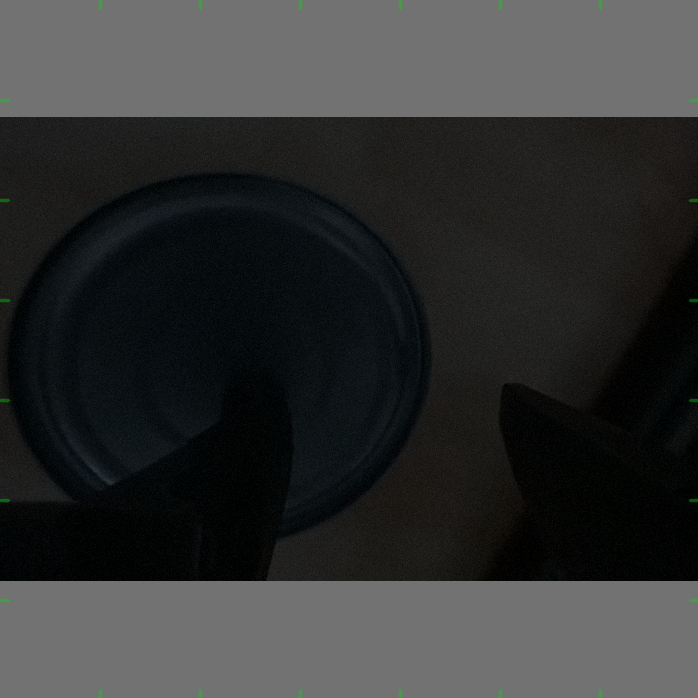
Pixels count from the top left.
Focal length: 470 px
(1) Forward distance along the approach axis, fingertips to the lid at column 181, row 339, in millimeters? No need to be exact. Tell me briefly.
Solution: Approximately 13 mm.
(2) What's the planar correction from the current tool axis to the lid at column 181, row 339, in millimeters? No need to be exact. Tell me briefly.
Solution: That's 55 mm left and 12 mm up.
